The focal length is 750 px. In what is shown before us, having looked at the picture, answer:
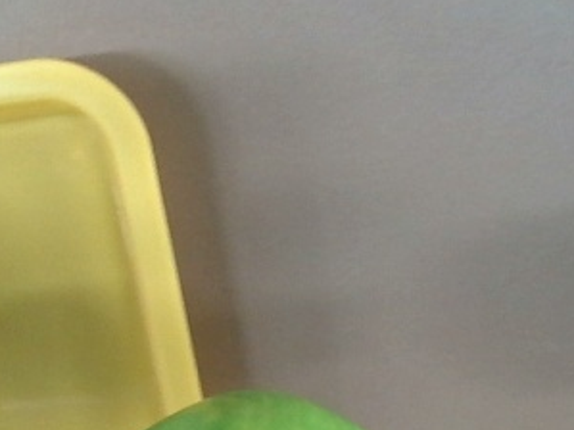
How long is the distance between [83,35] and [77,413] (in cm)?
16.7

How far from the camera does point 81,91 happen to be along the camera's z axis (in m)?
0.27

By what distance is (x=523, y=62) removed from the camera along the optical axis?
291 mm

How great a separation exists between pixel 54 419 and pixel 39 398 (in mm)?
13

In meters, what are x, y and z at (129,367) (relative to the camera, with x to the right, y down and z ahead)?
(-0.070, 0.068, 0.328)

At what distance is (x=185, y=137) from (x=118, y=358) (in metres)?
0.10

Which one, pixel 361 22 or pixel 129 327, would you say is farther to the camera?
pixel 129 327

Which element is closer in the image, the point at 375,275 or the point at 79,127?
the point at 79,127

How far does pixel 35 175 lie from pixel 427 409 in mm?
200

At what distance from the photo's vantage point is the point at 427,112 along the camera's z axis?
0.976 ft

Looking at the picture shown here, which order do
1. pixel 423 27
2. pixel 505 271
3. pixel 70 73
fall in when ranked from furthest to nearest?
pixel 505 271
pixel 423 27
pixel 70 73

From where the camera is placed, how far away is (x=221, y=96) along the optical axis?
0.30m

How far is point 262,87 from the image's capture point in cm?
29.7

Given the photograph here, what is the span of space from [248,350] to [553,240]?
0.14 m

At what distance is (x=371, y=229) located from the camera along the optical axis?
31.2 cm

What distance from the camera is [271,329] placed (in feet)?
1.07

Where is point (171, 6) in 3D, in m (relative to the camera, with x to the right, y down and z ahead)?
(-0.044, -0.079, 0.289)

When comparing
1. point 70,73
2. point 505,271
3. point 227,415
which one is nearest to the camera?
point 227,415

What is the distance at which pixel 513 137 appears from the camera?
0.30m

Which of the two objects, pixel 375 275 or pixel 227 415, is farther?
pixel 375 275

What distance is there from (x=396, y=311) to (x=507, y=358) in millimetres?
56

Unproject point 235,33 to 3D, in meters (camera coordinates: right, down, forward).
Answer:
(-0.020, -0.069, 0.292)

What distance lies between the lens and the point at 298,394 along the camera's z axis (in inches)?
13.22
